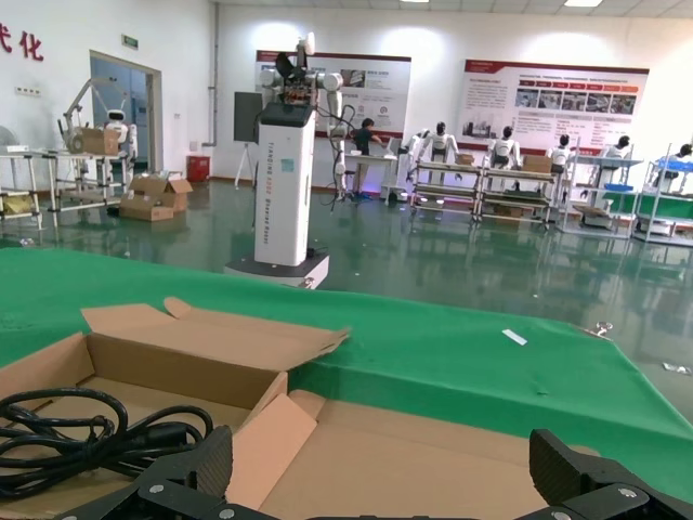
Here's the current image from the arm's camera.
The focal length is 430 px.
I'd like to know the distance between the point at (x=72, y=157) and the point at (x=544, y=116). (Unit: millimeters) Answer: 6078 millimeters
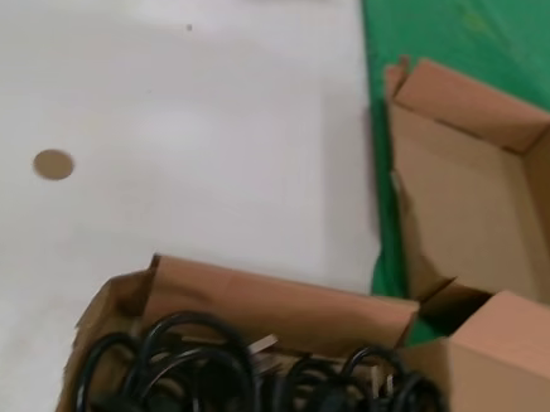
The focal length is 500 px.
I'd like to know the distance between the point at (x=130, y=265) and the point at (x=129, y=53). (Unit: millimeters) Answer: 203 millimeters
